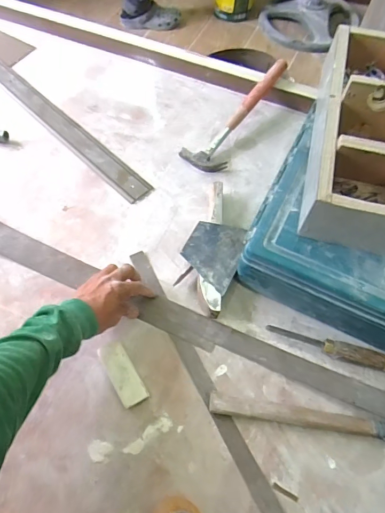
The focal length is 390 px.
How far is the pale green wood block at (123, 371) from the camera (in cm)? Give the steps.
Edges: (106, 344), (137, 404)
Physical span ≈ 10.4 cm
Apparent span = √((137 − 106)² + (404 − 344)²) = 68 px
Depth = focal length × physical span / apparent span = 390 × 10.4 / 68 = 59.6 cm
